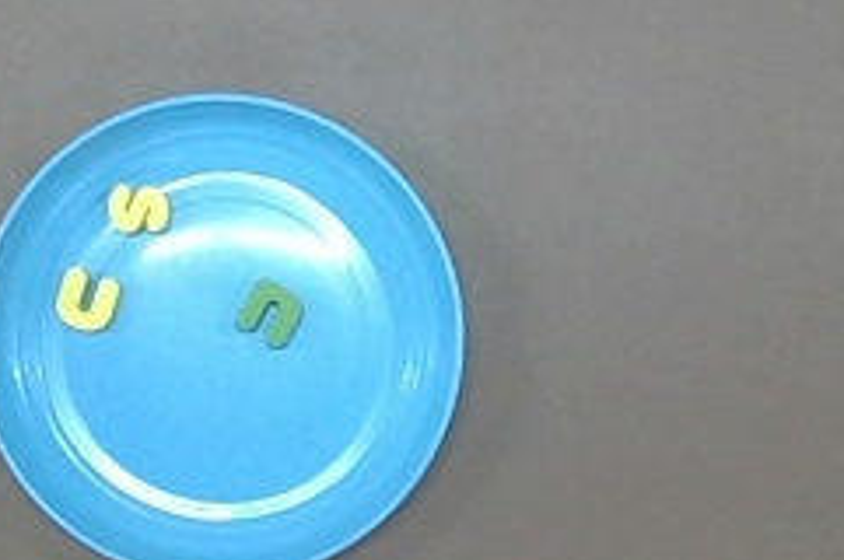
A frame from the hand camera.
I need the width of the blue plate. [mm] Roughly is fine. Return JSON. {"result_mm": 197}
Estimate the distance between the camera and the blue plate. [mm] Roughly is fine. Return JSON. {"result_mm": 566}
